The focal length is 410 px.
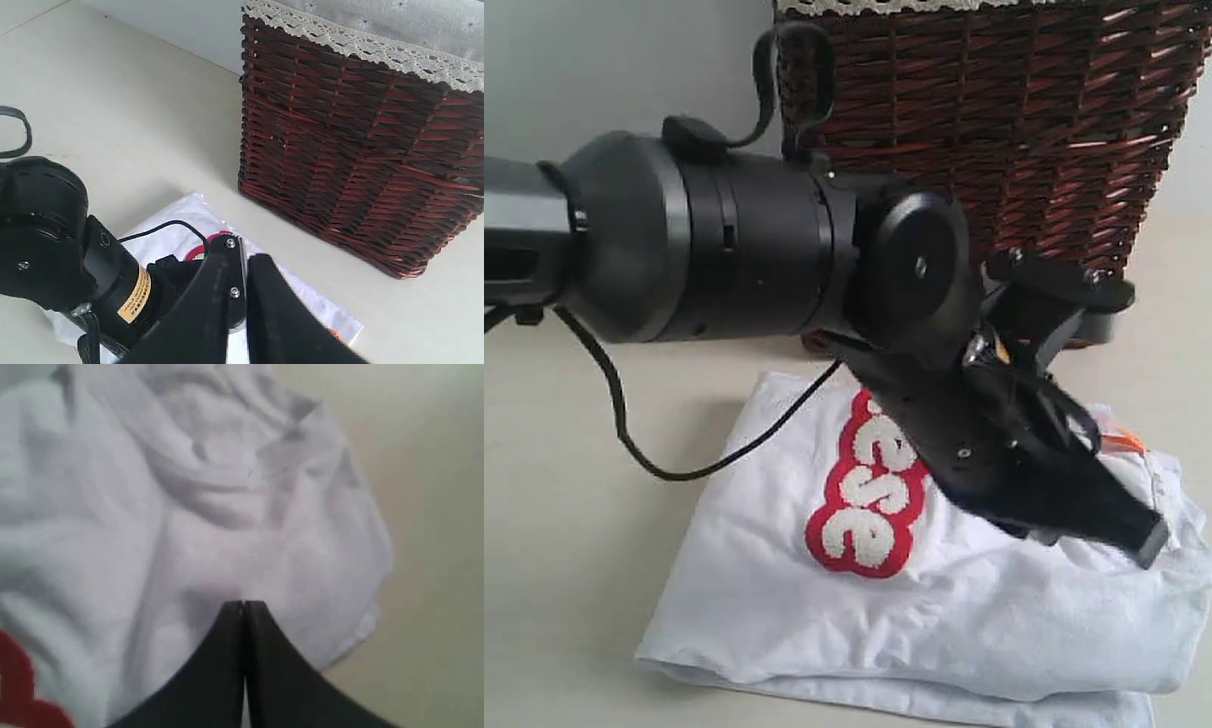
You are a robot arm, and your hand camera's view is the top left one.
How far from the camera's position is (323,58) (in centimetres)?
36.8

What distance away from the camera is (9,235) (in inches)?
10.26

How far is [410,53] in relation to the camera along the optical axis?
0.32 m

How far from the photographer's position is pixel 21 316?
504 millimetres

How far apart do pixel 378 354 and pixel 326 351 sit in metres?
0.48

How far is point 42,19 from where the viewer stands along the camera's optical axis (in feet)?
2.87

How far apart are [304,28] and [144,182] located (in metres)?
0.37

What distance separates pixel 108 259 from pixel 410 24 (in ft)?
0.93

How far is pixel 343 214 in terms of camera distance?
0.52 m

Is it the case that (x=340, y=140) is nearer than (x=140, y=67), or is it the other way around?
(x=340, y=140)

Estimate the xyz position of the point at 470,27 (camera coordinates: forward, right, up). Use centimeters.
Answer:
(27.9, 15.2, 10.3)

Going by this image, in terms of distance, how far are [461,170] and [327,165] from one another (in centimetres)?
13.6

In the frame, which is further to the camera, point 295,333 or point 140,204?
point 140,204

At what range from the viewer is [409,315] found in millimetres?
525

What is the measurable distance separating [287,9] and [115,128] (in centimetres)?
42.8

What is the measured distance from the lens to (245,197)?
2.052 ft

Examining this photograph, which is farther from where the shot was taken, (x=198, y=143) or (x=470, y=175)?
(x=198, y=143)

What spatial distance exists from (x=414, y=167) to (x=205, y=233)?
11.52 inches

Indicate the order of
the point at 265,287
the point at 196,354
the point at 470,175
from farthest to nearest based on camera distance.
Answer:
the point at 470,175, the point at 265,287, the point at 196,354

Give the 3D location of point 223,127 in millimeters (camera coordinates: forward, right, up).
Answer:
(705, -32, 92)

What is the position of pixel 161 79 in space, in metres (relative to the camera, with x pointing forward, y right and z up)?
(0.773, -0.151, 0.191)

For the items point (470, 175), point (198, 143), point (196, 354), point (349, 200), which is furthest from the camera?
point (198, 143)

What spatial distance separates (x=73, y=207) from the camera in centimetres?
29.4
